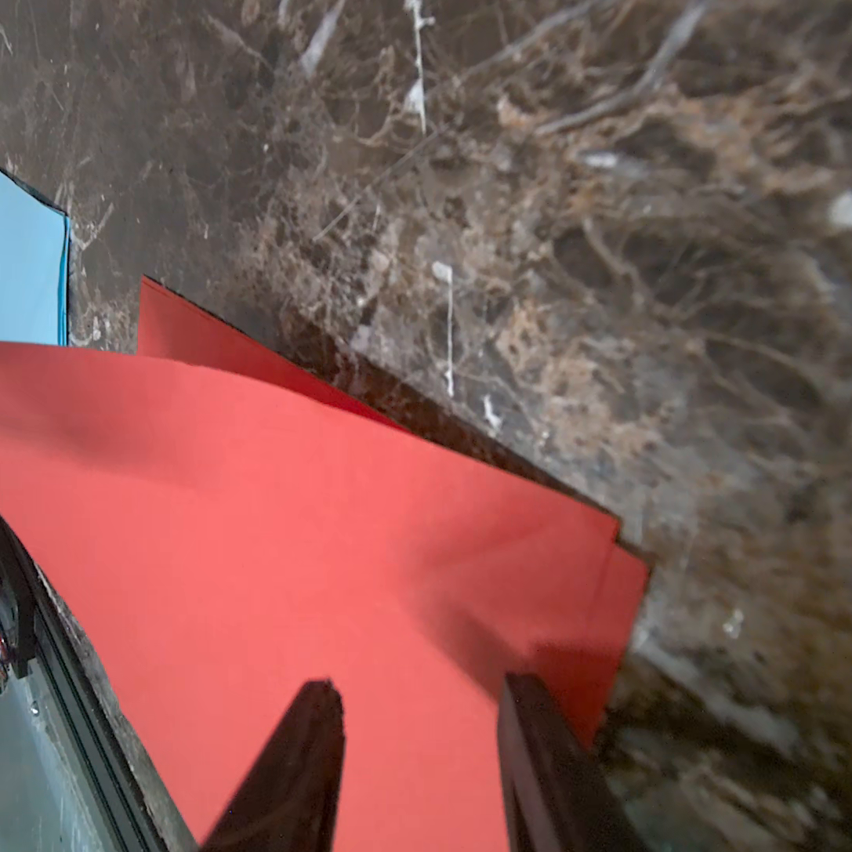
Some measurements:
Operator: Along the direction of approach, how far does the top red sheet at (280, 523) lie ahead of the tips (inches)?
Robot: 2.0
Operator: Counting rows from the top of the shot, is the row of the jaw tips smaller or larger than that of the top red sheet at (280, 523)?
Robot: Larger.
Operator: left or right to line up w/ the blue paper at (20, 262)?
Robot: left
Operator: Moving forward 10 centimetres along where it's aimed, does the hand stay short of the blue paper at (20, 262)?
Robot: Yes.
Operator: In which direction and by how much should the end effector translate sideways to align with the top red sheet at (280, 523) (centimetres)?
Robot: left by 3.8
